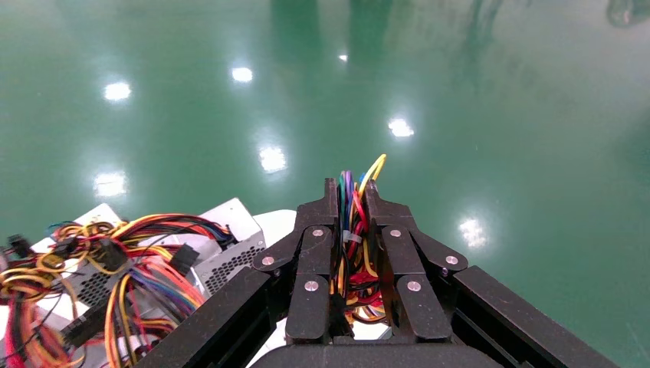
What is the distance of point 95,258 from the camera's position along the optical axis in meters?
0.286

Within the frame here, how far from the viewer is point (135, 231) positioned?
0.941 ft

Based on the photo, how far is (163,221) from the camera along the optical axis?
29.3 centimetres
